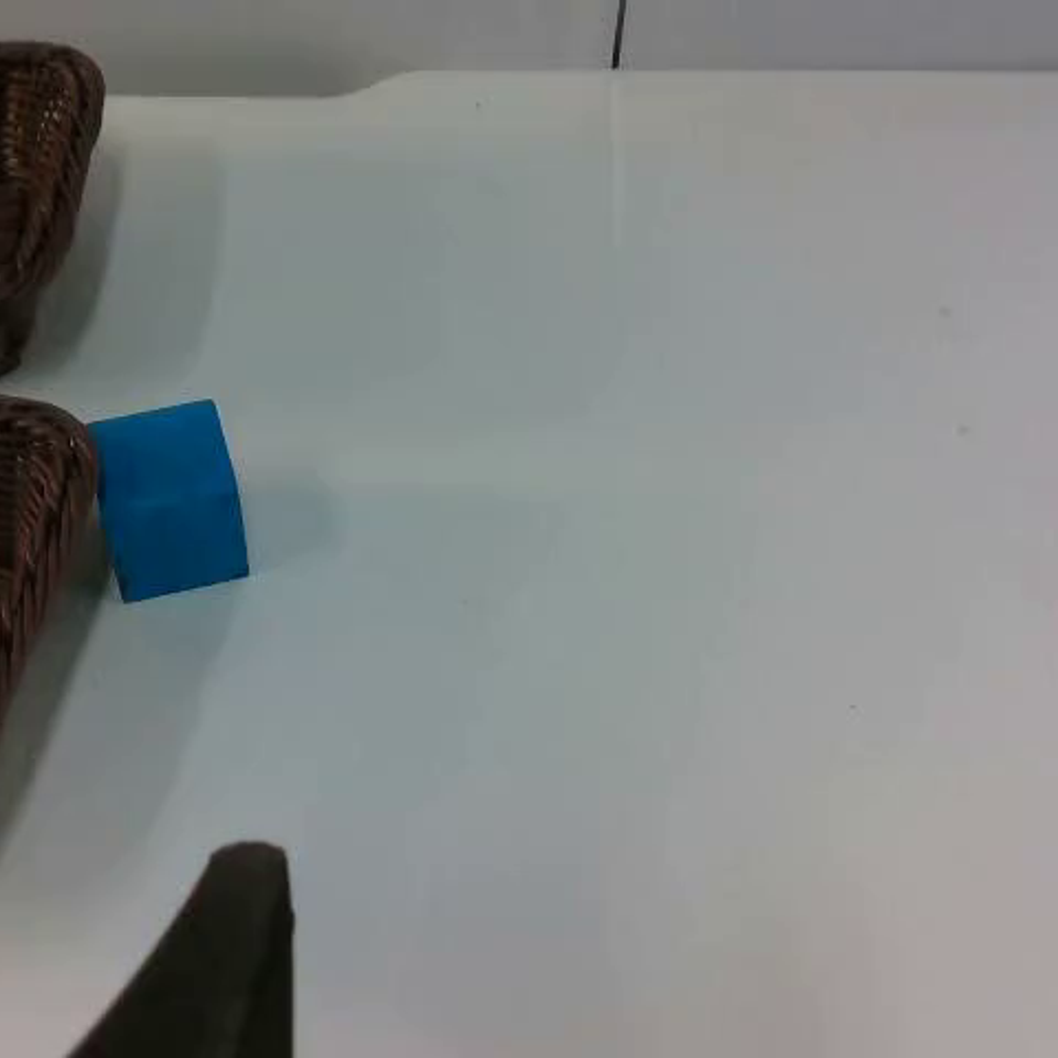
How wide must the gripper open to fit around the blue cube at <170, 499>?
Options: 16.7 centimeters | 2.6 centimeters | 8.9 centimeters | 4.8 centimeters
4.8 centimeters
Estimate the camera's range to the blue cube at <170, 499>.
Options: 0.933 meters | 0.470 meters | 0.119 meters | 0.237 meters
0.470 meters
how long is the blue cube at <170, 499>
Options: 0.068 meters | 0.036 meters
0.068 meters
